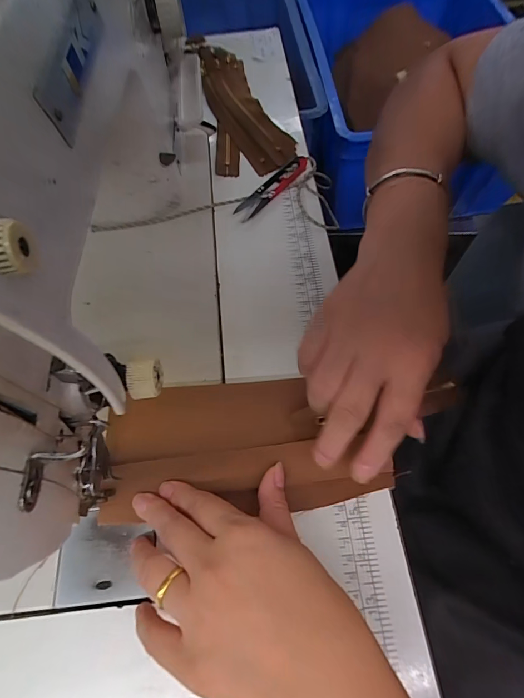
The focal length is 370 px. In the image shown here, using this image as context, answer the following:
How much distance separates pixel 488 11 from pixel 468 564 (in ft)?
3.84

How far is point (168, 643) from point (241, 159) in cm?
43.3

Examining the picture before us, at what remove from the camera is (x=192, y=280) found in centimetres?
36.1

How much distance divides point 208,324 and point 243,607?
8.62 inches

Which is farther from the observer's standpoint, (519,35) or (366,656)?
(519,35)

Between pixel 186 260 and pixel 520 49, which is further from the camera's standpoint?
pixel 186 260

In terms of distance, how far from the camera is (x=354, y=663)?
0.552 ft

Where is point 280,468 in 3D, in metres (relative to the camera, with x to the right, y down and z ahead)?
(0.013, 0.085, 0.260)

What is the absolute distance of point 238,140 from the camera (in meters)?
0.42

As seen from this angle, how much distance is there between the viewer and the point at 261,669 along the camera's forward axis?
16.9 centimetres

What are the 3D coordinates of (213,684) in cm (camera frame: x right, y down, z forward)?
(-2.3, 15.6, 17.2)

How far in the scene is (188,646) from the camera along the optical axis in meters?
0.18

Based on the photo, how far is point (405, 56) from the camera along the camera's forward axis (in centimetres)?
74.9

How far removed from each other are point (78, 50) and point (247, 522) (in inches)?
10.10

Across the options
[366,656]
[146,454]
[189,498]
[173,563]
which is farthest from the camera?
[146,454]

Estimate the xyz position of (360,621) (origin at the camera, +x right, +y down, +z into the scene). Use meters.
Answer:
(0.050, 0.139, 0.187)

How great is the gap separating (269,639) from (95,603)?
0.13 metres

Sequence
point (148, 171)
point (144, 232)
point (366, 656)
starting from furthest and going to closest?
point (144, 232) → point (148, 171) → point (366, 656)

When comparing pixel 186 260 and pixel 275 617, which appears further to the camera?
pixel 186 260

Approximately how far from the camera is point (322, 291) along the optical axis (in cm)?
33.4

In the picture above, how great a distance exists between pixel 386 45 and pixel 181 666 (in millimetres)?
946

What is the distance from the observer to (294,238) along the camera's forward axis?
14.37 inches

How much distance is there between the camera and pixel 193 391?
297 millimetres
